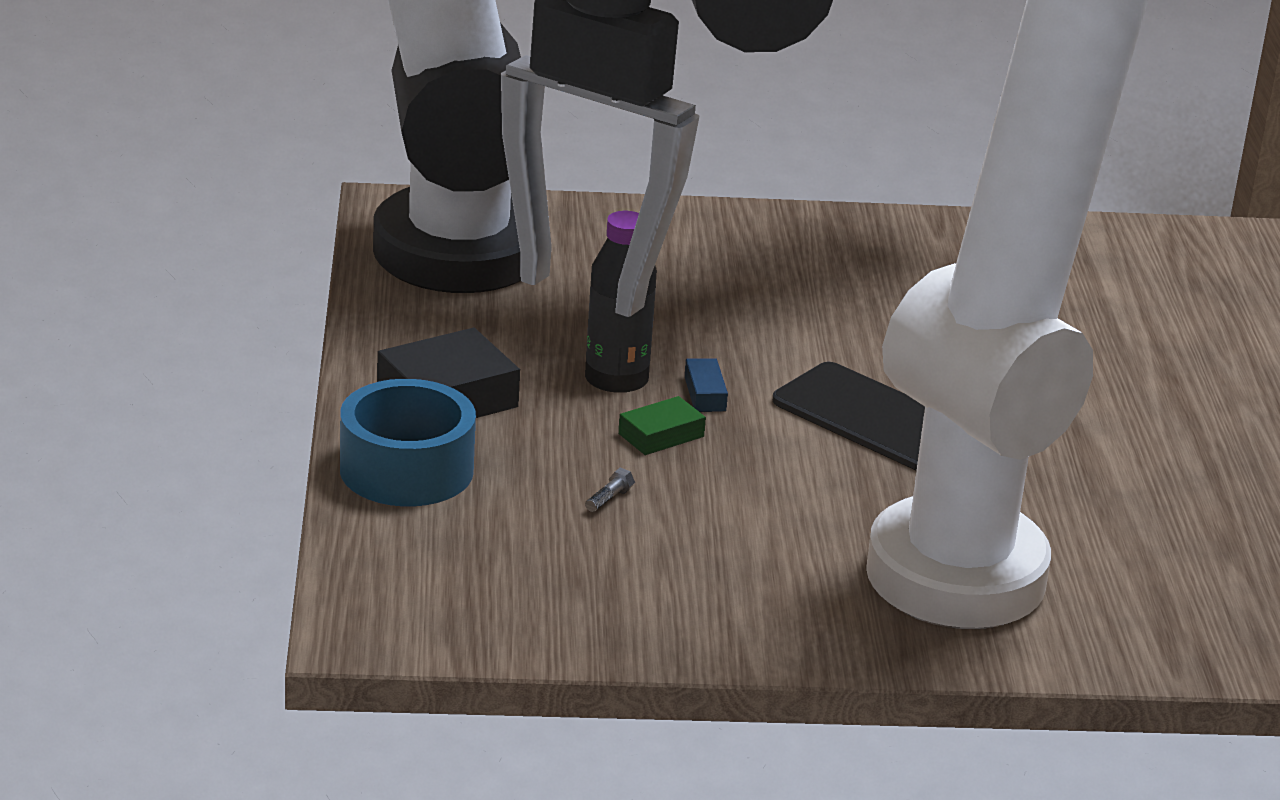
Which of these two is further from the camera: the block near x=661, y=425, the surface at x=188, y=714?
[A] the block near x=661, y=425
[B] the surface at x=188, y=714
B
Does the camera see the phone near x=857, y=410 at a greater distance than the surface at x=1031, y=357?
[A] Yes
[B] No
A
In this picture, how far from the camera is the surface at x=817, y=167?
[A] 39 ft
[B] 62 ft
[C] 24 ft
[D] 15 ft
D
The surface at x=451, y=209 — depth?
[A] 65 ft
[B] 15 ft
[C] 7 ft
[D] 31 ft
C
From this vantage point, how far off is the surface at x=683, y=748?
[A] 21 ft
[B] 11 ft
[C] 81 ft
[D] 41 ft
B
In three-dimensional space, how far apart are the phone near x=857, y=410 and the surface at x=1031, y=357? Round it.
1 ft
